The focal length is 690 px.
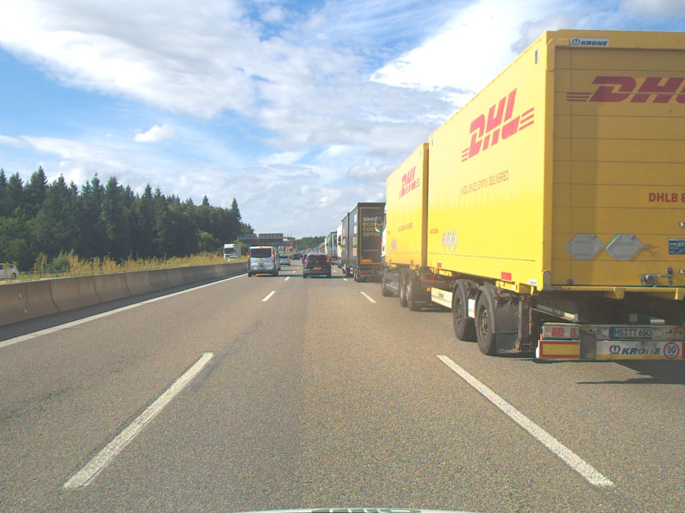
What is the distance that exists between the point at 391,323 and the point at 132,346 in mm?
5974

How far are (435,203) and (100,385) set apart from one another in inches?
356

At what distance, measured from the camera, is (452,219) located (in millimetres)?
13407

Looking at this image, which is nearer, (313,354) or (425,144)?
(313,354)

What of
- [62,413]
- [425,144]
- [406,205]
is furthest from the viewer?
[406,205]

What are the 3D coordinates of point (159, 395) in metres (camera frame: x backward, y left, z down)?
(-7.41, 1.97, 1.43)

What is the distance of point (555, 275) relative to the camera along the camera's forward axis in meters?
8.07

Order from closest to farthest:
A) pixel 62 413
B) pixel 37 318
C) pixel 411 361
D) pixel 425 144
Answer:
1. pixel 62 413
2. pixel 411 361
3. pixel 37 318
4. pixel 425 144

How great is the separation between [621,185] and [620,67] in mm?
1539

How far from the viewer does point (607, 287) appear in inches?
318

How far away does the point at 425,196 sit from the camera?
654 inches

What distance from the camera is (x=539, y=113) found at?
8.40m

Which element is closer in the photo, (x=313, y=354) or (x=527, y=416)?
(x=527, y=416)

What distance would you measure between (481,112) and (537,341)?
4303 mm

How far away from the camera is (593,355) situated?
8.40 metres

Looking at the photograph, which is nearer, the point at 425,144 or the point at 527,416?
the point at 527,416

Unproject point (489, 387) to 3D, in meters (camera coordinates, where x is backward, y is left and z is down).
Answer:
(-8.14, -1.73, 1.46)

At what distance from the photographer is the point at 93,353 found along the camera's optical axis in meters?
10.3

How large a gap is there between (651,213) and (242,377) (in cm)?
522

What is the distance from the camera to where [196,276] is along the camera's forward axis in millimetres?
37892

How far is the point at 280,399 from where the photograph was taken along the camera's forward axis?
7.22 meters

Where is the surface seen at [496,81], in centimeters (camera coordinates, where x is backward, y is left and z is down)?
(-1027, -228, -248)

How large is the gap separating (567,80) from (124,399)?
5.96m
